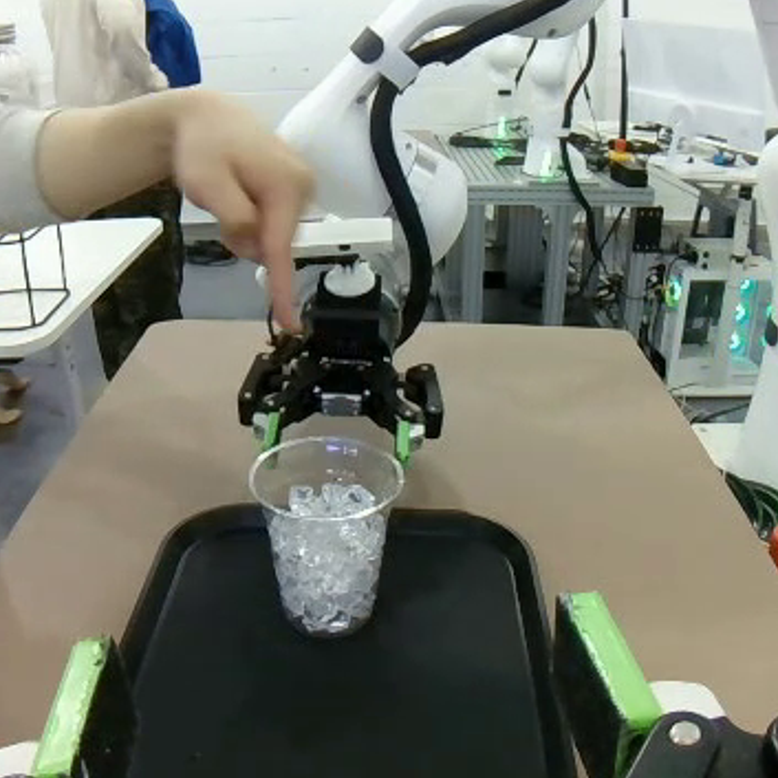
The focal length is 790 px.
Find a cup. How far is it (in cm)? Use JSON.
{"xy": [327, 536], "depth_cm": 44.9}
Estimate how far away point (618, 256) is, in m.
2.564
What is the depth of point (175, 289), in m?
2.640
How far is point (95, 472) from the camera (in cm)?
66.3
